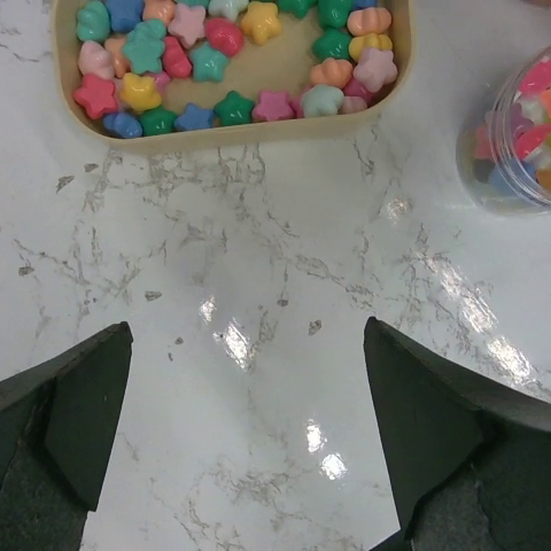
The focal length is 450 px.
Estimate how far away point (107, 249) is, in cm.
28.8
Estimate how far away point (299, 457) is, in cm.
28.9
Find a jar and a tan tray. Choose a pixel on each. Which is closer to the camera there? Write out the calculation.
Jar: at (518, 169), depth ~ 22.0 cm
Tan tray: at (276, 66), depth ~ 26.9 cm
Compare the depths: 22.0 < 26.9
Closer to the camera: jar
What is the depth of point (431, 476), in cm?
9.4
